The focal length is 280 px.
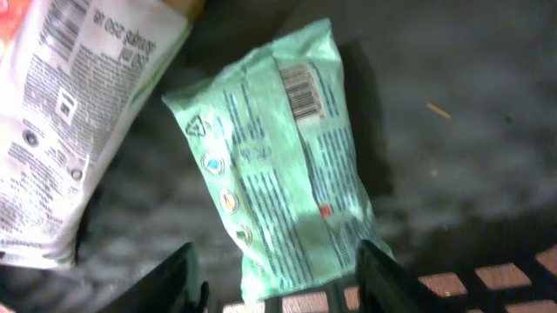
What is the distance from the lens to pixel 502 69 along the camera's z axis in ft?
0.464

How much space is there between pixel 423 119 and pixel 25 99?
185mm

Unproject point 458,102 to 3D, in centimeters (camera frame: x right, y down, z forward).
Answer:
(9.4, -2.9, 14.7)

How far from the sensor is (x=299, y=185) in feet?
0.415

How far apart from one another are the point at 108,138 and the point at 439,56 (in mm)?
160

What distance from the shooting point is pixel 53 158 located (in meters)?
0.124

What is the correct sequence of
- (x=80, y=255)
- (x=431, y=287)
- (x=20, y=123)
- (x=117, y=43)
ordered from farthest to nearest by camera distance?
(x=80, y=255)
(x=431, y=287)
(x=20, y=123)
(x=117, y=43)

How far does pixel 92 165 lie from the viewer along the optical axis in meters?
0.123

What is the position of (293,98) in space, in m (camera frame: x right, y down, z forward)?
(0.006, -0.024, 0.118)

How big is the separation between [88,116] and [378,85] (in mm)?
133

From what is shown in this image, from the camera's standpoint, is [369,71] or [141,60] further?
[369,71]

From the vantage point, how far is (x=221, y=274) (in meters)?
0.186

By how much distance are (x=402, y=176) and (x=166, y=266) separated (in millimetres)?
133

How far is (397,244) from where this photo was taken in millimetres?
174

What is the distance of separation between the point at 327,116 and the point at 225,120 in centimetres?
4.3

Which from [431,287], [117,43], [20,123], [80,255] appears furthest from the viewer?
[80,255]

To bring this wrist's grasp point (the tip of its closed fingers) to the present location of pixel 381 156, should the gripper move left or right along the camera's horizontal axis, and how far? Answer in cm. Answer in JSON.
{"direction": "right", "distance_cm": 5.8}

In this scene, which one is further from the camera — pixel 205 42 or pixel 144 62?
pixel 205 42

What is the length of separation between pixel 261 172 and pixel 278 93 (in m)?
0.035

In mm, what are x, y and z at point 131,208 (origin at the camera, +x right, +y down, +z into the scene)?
(-90, 31, 172)

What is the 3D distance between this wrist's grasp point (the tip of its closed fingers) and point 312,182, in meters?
0.042

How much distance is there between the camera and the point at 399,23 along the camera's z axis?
13.6cm

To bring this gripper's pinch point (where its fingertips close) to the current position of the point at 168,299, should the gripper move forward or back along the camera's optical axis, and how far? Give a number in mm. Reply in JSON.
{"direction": "back", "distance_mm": 24}

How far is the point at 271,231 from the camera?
132mm

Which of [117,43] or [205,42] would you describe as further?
[205,42]

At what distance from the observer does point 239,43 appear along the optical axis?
0.140 meters

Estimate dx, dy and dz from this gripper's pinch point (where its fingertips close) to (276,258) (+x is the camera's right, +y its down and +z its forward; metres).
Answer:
(0.000, 0.015, 0.039)
